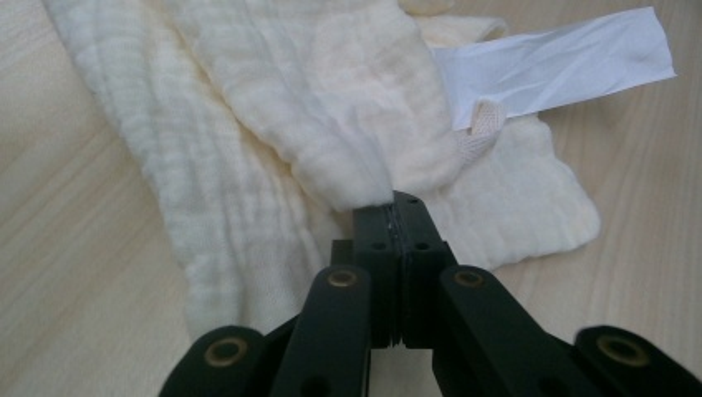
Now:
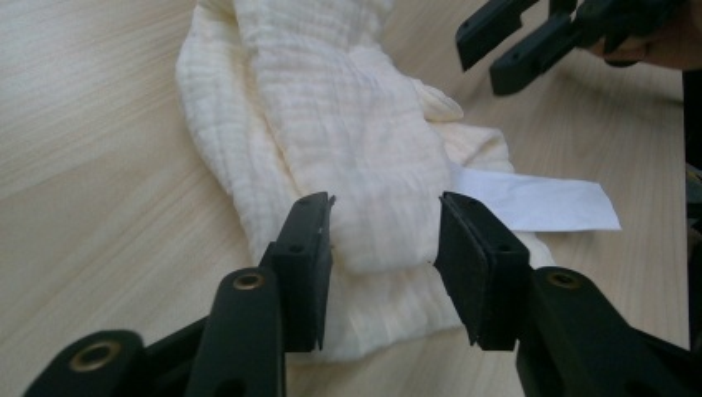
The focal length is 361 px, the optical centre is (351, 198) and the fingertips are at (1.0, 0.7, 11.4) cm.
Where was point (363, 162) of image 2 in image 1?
[317, 83]
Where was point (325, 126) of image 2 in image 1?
[262, 33]
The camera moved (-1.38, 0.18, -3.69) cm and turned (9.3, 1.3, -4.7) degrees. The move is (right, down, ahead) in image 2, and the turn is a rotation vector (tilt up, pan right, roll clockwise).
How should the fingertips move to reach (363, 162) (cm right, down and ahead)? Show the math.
In image 1: (317, 83)
Lens distortion: small
Corrected for the turn = (317, 83) rotated by (-9.3, -1.3, 4.7) degrees = (317, 142)
Disparity in x = 317 - 363 = -46 px
Pixels from centre = 317 - 351 = -34 px
Depth = (focal length * move right - pixels from centre * move ahead) / disparity = (361 * (-1.38) - (-34) * (-3.69)) / (-46) = (-498.18 - 125.46) / (-46) = -623.64 / (-46) = 13.6 cm
Right of the camera = (x - centre x) * depth / focal length = (363 - 351) * 13.6 / 361 = 0.5 cm
Down from the camera = (y - centre y) * depth / focal length = (162 - 198) * 13.6 / 361 = -1.4 cm
Offset = (right, down, depth) - fingertips = (0.5, -1.4, 13.6) - (1.0, 0.7, 11.4) = (-0.5, -2.1, 2.2) cm
Between the fingers? no
